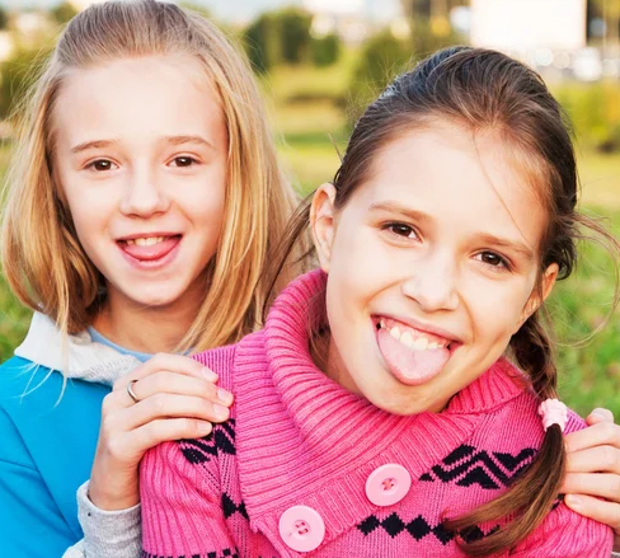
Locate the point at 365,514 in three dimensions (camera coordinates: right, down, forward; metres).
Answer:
(0.10, 0.42, 1.87)

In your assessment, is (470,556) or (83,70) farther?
(83,70)

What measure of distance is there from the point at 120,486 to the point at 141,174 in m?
0.81

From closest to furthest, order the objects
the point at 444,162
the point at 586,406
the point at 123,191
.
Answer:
the point at 444,162, the point at 123,191, the point at 586,406

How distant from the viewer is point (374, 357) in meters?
1.82

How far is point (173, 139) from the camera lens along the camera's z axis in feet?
8.31

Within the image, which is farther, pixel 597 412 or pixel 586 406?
pixel 586 406

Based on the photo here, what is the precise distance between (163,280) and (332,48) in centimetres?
3031

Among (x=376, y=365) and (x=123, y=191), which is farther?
(x=123, y=191)

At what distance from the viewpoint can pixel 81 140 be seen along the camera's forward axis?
2.53 meters

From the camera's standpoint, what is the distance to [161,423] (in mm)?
1947

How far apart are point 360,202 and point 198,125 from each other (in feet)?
2.68

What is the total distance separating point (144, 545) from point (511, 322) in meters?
0.80

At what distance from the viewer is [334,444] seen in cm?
189

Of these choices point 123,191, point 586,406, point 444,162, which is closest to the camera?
point 444,162

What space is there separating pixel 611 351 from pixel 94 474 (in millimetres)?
3407

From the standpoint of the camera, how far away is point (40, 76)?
2.84 m

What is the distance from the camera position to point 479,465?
192 centimetres

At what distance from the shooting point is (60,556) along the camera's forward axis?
97.2 inches

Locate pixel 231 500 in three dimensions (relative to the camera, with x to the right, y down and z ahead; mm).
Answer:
(-145, 410, 1936)

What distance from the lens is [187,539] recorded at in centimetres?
189

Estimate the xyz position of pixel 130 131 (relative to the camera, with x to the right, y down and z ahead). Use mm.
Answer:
(-429, -351, 2495)

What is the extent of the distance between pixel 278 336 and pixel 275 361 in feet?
0.23
